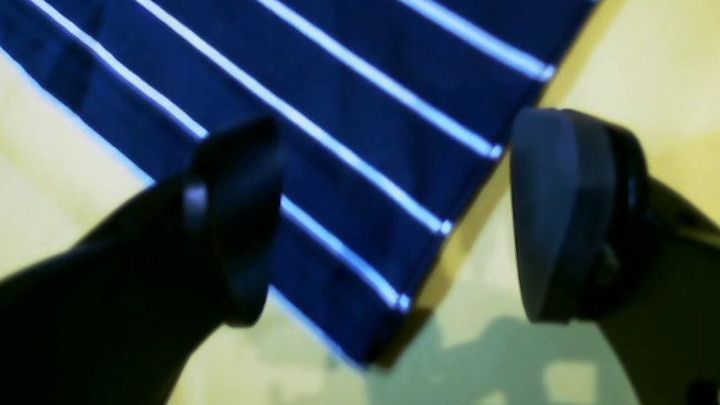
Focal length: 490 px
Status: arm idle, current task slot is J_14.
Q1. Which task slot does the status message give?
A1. The current task slot is J_14.

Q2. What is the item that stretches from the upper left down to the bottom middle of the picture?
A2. It is a piece of dark blue fabric with pale stripes.

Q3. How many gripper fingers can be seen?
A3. Two fingers.

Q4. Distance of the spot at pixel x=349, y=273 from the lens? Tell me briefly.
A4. 6.9 inches from the camera.

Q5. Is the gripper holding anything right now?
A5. No, the gripper's fingers are open and nothing is held between them.

